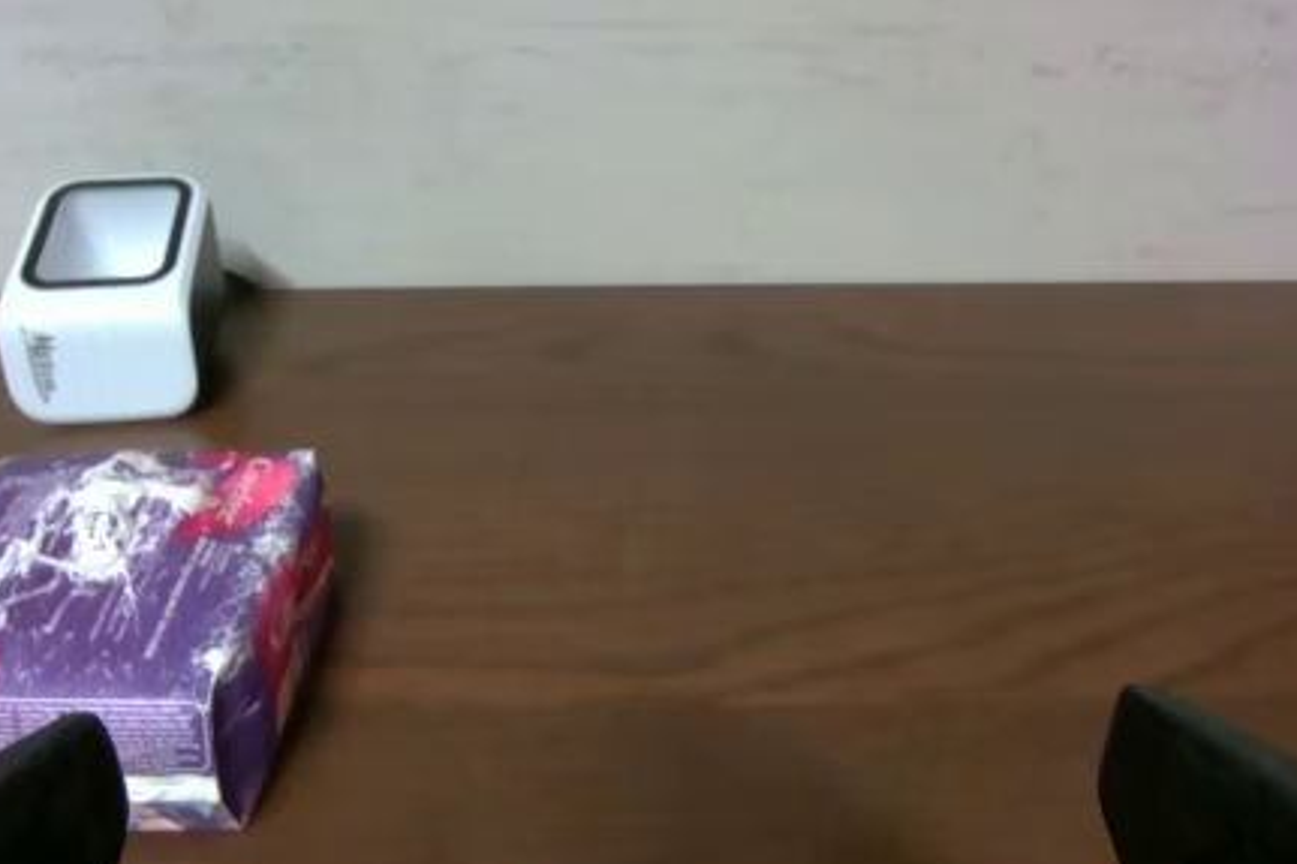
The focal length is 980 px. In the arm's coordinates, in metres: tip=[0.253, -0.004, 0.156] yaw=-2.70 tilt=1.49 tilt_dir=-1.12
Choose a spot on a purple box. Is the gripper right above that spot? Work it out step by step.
Purple box: at (106, 594)
Where the gripper would land: below the picture
Offset right in the picture: about -0.139 m
Offset up in the picture: about 0.151 m
Picture right, in the arm's axes = (cos(yaw), sin(yaw)) = (cos(-2.70), sin(-2.70)) = (-0.904, -0.427)
Picture up, in the arm's axes = (-sin(yaw), cos(yaw)) = (0.427, -0.904)
Move = offset right * picture right + offset up * picture up = -0.139 * (-0.904, -0.427) + 0.151 * (0.427, -0.904) = (0.190, -0.077) m
Target = tip + move = (0.253, -0.004) + (0.190, -0.077) = (0.443, -0.081) m
Distance to move = sqrt(0.190^2 + (-0.077)^2) = 0.205 m
Lined up (within 0.02 m)? 0.205 >= 0.02, so no
